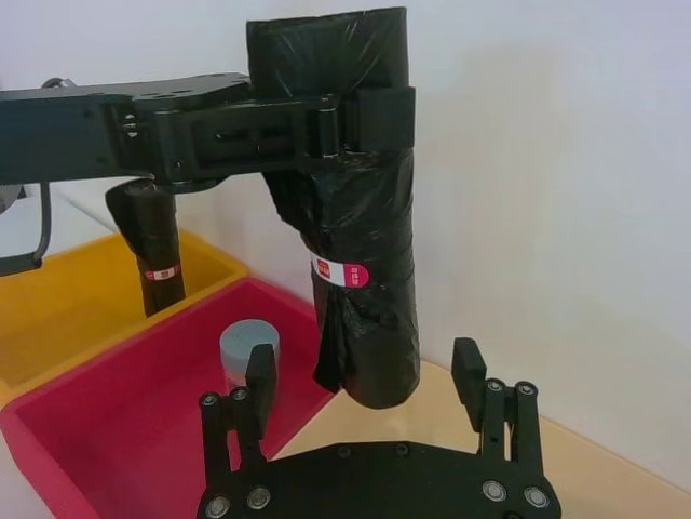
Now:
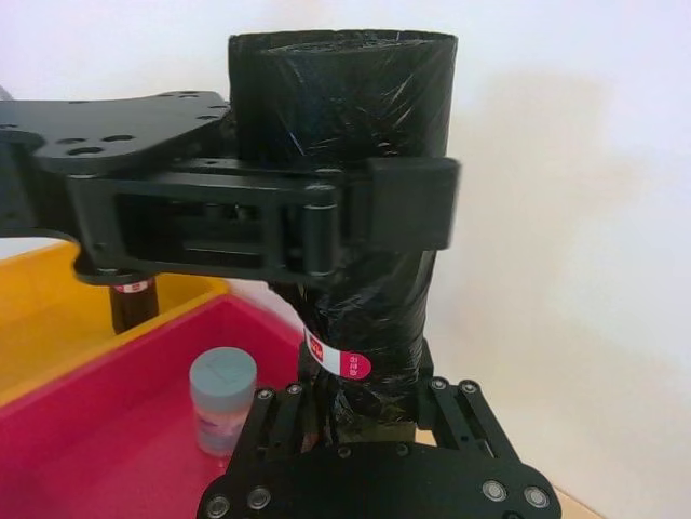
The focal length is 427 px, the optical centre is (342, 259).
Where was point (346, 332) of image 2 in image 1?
[346, 245]
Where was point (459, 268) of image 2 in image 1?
[452, 230]
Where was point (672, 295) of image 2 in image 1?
[633, 233]
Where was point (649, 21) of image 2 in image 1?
out of view
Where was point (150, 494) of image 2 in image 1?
[192, 450]
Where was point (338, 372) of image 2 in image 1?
[343, 283]
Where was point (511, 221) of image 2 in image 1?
[492, 182]
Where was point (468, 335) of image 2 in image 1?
[464, 290]
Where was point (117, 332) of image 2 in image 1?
[149, 315]
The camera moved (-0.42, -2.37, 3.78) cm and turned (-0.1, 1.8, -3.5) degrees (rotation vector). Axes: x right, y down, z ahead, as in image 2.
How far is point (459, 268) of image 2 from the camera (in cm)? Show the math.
In image 1: (452, 230)
Lens distortion: small
Without the rotation = (452, 230) rotated by (0.1, -1.8, 3.5) degrees = (439, 236)
Disparity in y = 236 − 268 = -32 px
Pixels from centre = 236 − 259 = -23 px
Depth = (focal length × move down − pixels from centre × move ahead) / disparity = (427 × (-2.37) − (-23) × 3.78) / (-32) = (-1011.99 − (-86.94)) / (-32) = -925.05 / (-32) = 28.9 cm
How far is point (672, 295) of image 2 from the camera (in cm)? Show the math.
In image 1: (633, 233)
Lens distortion: small
Without the rotation = (633, 233) rotated by (0.1, -1.8, 3.5) degrees = (615, 250)
Disparity in x = 615 − 672 = -57 px
Pixels from centre = 615 − 342 = 273 px
Depth = (focal length × move right − pixels from centre × move ahead) / disparity = (427 × (-0.42) − 273 × 3.78) / (-57) = (-179.34 − 1031.94) / (-57) = -1211.28 / (-57) = 21.3 cm
